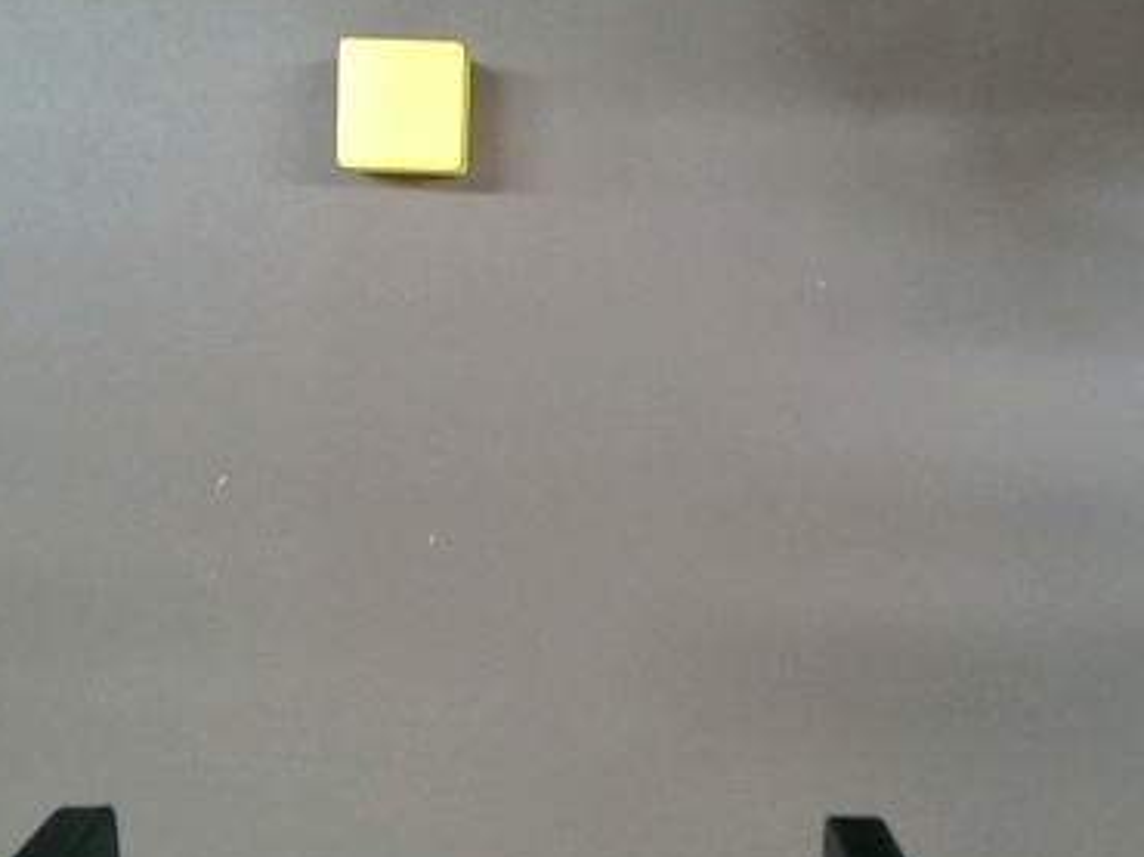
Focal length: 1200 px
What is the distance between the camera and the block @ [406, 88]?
470 millimetres
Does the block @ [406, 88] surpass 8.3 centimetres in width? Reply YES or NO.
NO
